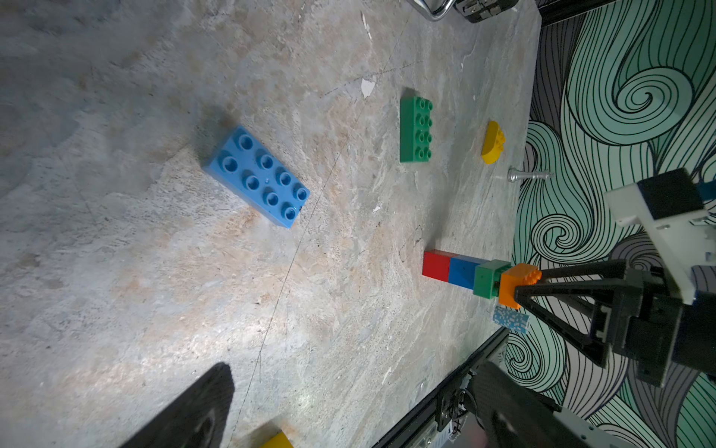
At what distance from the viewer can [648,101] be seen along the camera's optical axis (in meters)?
0.52

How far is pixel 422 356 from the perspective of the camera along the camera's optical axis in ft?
1.27

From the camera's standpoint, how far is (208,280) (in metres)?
0.17

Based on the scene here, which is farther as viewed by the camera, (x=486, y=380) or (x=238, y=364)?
(x=238, y=364)

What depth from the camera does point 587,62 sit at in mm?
581

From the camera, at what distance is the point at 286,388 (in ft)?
0.73

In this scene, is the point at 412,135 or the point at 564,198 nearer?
the point at 412,135

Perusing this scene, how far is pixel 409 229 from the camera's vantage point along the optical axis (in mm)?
322

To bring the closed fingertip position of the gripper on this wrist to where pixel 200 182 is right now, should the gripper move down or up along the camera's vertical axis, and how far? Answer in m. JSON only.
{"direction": "up", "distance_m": 0.078}

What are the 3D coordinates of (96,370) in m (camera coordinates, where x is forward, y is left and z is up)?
(0.136, 0.139, -0.072)

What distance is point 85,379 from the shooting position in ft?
0.44

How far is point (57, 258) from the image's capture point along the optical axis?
12.1 centimetres

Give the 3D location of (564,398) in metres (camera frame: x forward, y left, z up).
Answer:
(0.644, -0.542, -0.408)

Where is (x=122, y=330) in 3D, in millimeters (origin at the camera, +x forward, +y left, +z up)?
(141, 130, -54)

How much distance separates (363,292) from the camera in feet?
0.91

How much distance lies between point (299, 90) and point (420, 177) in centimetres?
18.8

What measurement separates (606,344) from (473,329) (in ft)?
1.17

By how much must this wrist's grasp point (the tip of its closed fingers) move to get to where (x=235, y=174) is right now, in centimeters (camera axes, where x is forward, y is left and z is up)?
(5.9, 7.2, 8.1)

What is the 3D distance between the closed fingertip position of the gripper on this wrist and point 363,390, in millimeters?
241

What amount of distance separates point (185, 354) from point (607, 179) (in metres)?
0.82

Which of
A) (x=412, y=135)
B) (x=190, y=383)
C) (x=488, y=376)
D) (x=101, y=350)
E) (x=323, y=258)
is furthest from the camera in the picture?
(x=412, y=135)

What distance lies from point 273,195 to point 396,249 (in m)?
0.18

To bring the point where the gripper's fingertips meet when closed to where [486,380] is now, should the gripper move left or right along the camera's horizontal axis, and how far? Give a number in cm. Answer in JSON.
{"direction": "right", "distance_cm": 4.5}

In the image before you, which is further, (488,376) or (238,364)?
(238,364)

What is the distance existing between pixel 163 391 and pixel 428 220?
317 millimetres

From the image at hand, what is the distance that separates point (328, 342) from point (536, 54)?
0.74 meters

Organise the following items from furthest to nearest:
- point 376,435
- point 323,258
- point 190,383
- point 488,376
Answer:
point 376,435 → point 323,258 → point 190,383 → point 488,376
